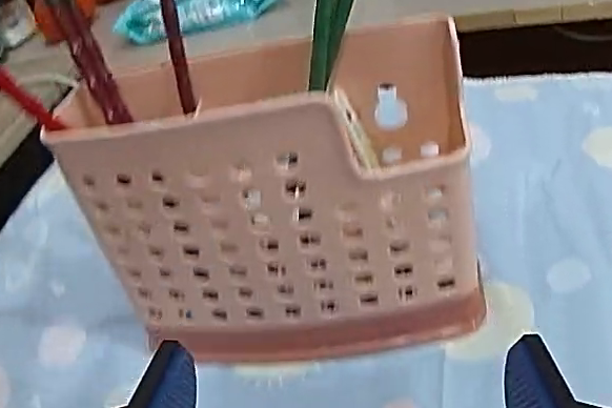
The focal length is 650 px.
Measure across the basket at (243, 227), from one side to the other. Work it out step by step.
Real size ~ 15.7 cm
Edge pixels: (243, 49), (295, 359)
Apparent size = sqrt((295 - 243)**2 + (359 - 49)**2) = 314 px
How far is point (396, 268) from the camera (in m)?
0.297
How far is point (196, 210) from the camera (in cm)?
27.6
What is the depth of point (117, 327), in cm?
36.7
